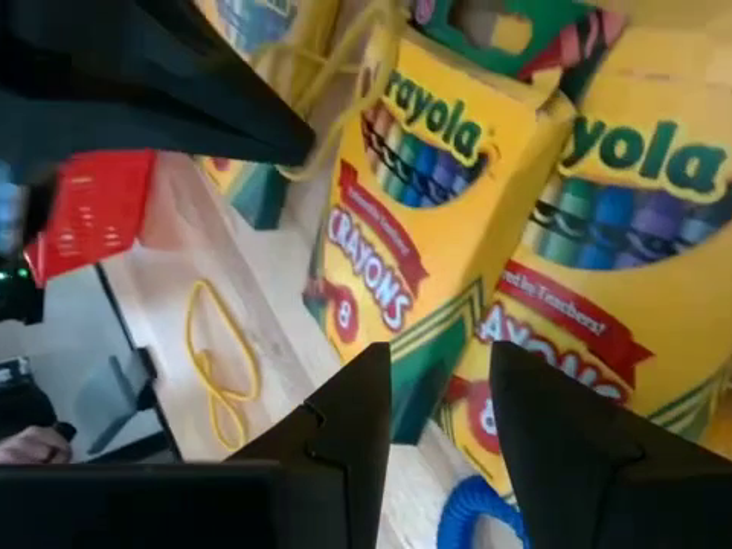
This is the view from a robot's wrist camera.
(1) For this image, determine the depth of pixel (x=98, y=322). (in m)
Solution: approximately 0.447 metres
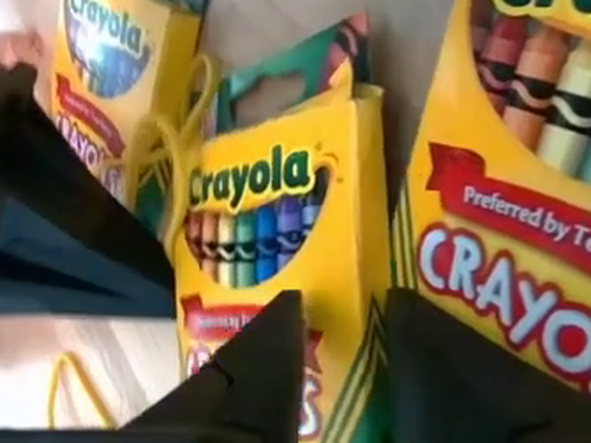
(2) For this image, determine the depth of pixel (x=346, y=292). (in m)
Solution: approximately 0.102 metres
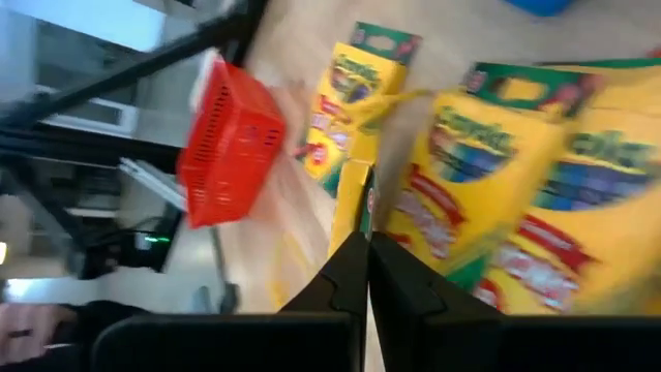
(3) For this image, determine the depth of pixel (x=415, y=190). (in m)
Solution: approximately 0.166 metres
